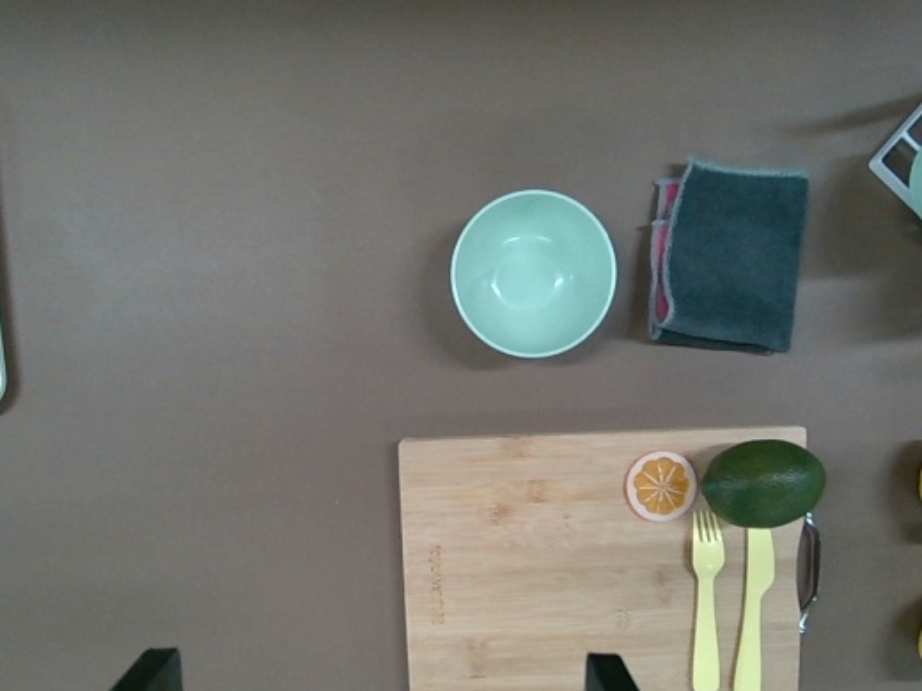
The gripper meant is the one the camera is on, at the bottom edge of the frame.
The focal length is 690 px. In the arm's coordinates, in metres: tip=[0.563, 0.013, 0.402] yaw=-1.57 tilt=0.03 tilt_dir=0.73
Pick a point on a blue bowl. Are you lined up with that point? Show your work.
Blue bowl: at (534, 259)
Going straight down, the gripper lands at: (428, 450)
Offset right in the picture ≈ 0.085 m
Offset up in the picture ≈ 0.150 m
Picture right, in the arm's axes = (cos(yaw), sin(yaw)) = (cos(-1.57), sin(-1.57)) = (0.001, -1.000)
Picture up, in the arm's axes = (-sin(yaw), cos(yaw)) = (1.000, 0.001)
Move = offset right · picture right + offset up · picture up = 0.085 · (0.001, -1.000) + 0.150 · (1.000, 0.001) = (0.150, -0.085) m
Target = tip + move = (0.563, 0.013) + (0.150, -0.085) = (0.713, -0.072) m
Distance to move = √(0.150² + (-0.085)²) = 0.172 m
Lined up (within 0.02 m)? 0.172 ≥ 0.02, so no
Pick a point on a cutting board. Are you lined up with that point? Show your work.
Cutting board: at (534, 569)
Going straight down, the gripper lands at: (428, 450)
Offset right in the picture ≈ 0.086 m
Offset up in the picture ≈ -0.100 m
Picture right, in the arm's axes = (cos(yaw), sin(yaw)) = (cos(-1.57), sin(-1.57)) = (0.001, -1.000)
Picture up, in the arm's axes = (-sin(yaw), cos(yaw)) = (1.000, 0.001)
Move = offset right · picture right + offset up · picture up = 0.086 · (0.001, -1.000) + (-0.100) · (1.000, 0.001) = (-0.100, -0.086) m
Target = tip + move = (0.563, 0.013) + (-0.100, -0.086) = (0.463, -0.073) m
Distance to move = √((-0.100)² + (-0.086)²) = 0.132 m
Lined up (within 0.02 m)? 0.132 ≥ 0.02, so no
